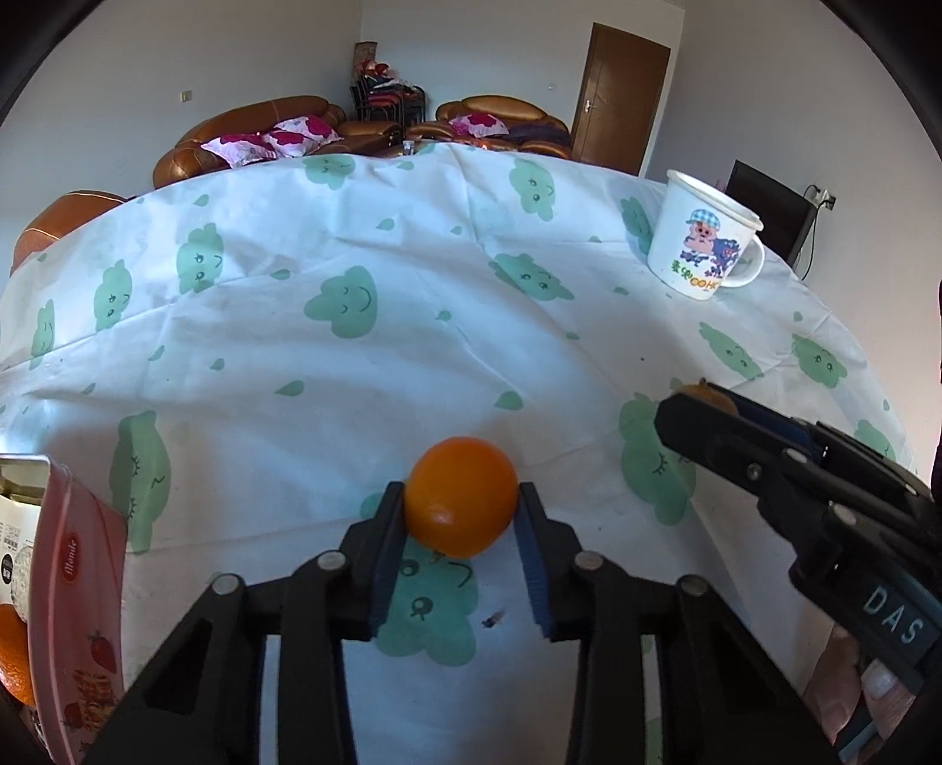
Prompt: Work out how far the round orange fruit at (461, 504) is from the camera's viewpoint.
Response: 9.9 cm.

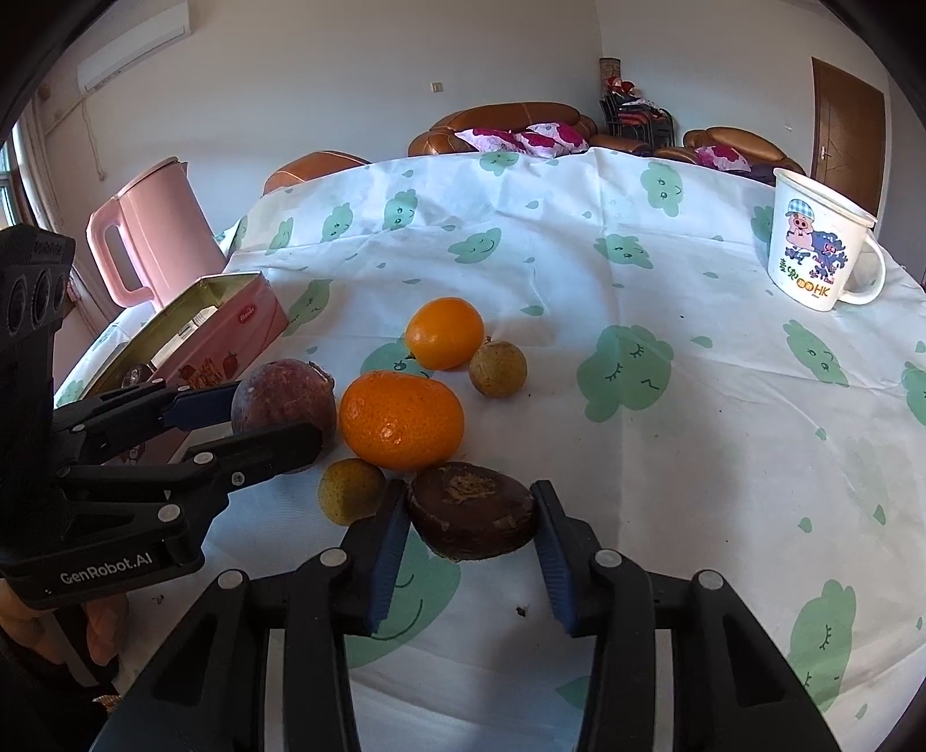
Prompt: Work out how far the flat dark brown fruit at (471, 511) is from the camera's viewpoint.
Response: 9.9 cm.

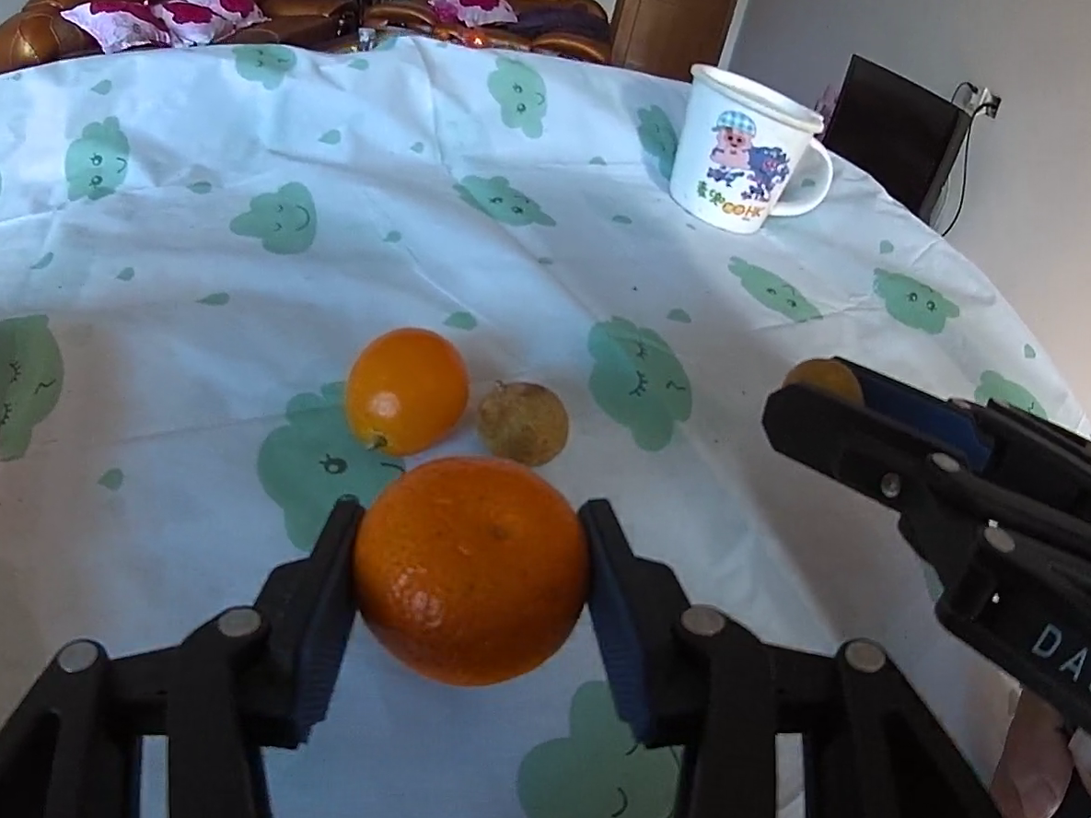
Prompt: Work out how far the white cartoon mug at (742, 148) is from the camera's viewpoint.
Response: 31.0 cm.

